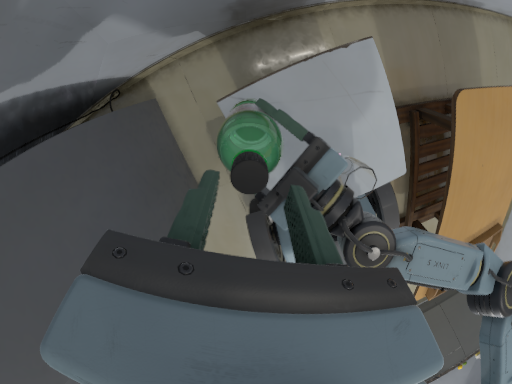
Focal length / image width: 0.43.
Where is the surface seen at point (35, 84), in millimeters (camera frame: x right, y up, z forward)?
(-418, 204, 226)

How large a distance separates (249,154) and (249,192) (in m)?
0.031

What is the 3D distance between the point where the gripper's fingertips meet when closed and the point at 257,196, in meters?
0.126

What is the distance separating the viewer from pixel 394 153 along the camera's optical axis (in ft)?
1.492

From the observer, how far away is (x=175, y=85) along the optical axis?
0.758 m

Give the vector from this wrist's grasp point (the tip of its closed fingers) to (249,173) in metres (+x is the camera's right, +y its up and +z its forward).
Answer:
(-0.003, 0.013, 0.016)

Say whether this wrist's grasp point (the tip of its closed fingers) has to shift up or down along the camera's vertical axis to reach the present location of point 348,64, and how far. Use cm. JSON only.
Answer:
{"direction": "up", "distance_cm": 25.3}

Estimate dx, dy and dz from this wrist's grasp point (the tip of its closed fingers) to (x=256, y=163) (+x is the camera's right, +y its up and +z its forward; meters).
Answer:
(0.002, 0.020, 0.012)

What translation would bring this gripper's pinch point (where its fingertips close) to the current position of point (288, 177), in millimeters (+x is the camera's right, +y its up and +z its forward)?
(36, 14, 74)

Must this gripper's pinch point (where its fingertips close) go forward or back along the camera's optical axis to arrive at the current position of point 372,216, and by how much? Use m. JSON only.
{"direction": "forward", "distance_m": 0.094}

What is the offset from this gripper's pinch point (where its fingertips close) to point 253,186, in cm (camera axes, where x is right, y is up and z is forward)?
(0.0, 0.3, 2.2)

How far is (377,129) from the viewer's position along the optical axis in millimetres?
427

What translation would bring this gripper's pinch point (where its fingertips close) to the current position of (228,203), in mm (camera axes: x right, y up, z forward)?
(-128, -56, 879)

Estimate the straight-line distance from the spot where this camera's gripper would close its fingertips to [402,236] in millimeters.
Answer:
207

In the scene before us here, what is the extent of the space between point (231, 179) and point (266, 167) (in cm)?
2.9

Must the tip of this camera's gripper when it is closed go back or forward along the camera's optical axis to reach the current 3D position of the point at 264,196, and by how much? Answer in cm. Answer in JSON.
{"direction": "forward", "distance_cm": 12.2}

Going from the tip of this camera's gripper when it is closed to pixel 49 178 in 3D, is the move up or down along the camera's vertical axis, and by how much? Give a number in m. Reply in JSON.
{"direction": "up", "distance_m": 0.022}

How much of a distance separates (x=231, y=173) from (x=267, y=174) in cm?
2.8

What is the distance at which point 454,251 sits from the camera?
198mm

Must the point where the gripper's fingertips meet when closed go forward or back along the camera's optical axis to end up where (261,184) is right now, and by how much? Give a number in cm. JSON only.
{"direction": "forward", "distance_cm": 2.1}
